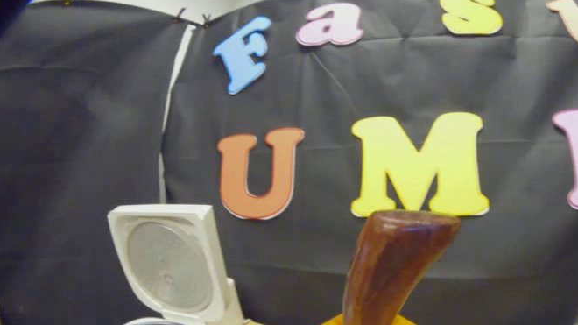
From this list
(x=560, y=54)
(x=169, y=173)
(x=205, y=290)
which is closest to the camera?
(x=205, y=290)

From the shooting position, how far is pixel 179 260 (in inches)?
16.72

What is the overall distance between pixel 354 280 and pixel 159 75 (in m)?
1.219

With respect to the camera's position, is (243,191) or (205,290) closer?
(205,290)

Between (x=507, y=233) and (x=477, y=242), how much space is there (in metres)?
0.083

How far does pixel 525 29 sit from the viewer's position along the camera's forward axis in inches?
22.61

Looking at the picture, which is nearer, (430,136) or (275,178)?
(430,136)

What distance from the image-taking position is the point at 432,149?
67.5cm

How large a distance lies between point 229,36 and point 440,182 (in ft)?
3.287

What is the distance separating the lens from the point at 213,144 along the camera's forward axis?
0.933 meters

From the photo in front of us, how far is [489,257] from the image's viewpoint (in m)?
0.513

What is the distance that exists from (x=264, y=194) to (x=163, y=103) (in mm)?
610

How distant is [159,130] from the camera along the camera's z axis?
3.278 feet

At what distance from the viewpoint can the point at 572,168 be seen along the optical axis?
436 mm

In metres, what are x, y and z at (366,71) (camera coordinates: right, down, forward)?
(0.220, -0.327, 0.806)

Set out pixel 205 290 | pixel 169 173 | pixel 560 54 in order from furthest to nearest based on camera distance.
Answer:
pixel 169 173 > pixel 560 54 > pixel 205 290

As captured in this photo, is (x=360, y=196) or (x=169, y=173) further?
(x=169, y=173)

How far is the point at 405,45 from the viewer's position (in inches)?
30.38

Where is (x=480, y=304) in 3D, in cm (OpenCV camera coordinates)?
(45.9, 39.5, 48.7)

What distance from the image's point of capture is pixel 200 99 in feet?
3.272

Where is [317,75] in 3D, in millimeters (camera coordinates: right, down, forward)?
(77, -320, 869)

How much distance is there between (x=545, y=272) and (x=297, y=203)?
717 millimetres

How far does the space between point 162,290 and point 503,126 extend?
911 mm
